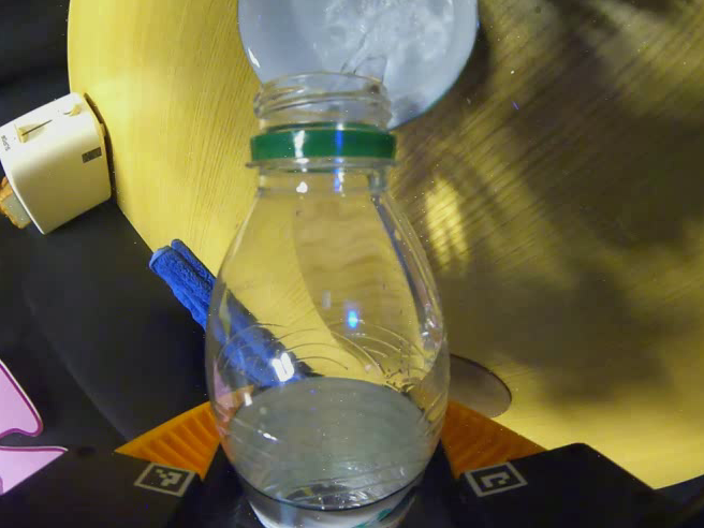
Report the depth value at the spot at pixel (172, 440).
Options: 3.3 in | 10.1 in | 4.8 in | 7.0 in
3.3 in
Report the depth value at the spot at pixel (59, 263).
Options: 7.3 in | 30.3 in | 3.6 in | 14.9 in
14.9 in
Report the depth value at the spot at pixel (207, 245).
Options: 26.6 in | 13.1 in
13.1 in
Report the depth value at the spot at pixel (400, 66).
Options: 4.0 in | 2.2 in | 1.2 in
4.0 in
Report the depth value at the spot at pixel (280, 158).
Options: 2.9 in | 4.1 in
2.9 in
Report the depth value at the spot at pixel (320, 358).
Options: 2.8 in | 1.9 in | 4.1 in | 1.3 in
2.8 in
